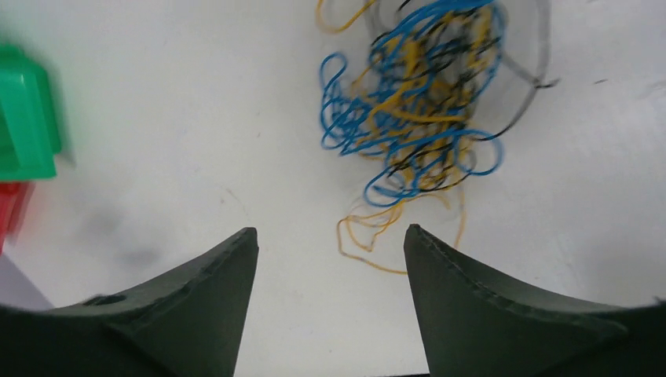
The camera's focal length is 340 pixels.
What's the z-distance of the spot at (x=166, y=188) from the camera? 34.3 cm
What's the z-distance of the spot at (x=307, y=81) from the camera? 22.7 cm
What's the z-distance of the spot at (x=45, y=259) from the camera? 56.9 cm
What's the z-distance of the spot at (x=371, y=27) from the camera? 19.6 cm
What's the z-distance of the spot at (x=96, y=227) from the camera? 44.3 cm
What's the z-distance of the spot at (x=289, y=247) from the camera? 30.9 cm
